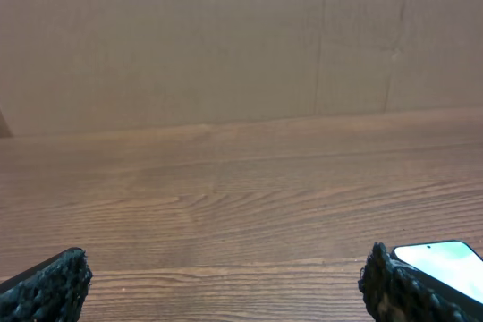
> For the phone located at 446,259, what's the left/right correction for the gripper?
Right: 20.3 cm
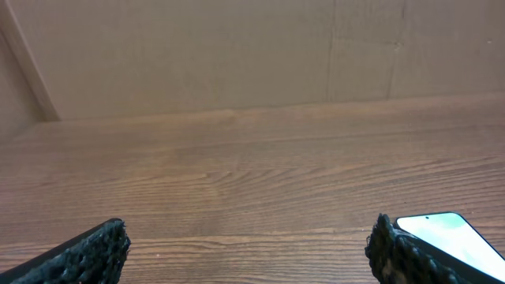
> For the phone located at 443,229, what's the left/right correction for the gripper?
Right: 20.3 cm
